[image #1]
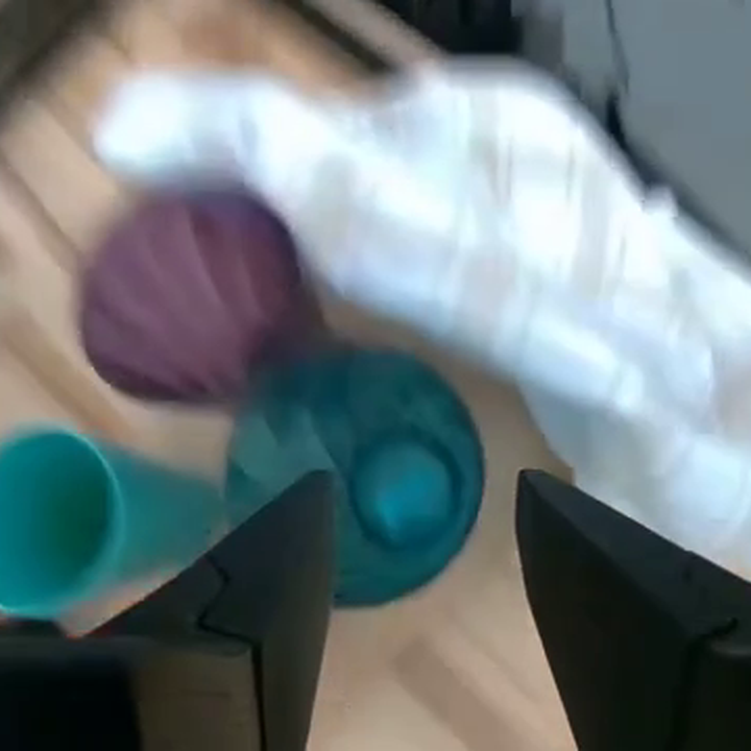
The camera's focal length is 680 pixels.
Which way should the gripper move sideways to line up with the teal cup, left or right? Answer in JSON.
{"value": "left"}

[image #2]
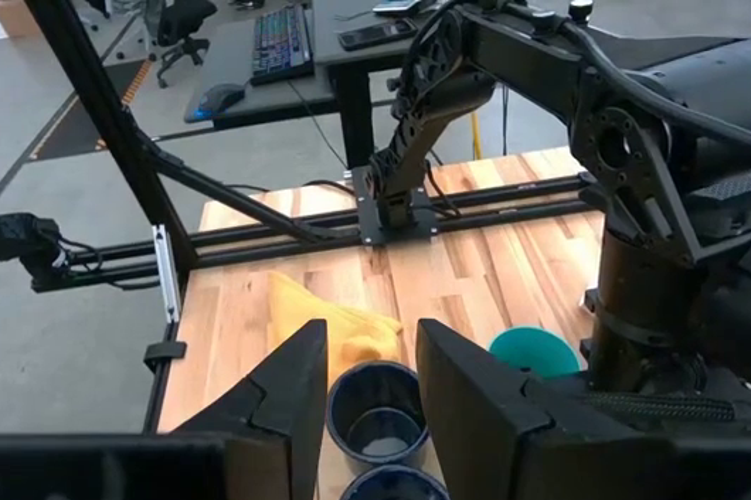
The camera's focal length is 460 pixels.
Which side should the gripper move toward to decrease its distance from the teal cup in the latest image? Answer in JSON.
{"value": "right"}

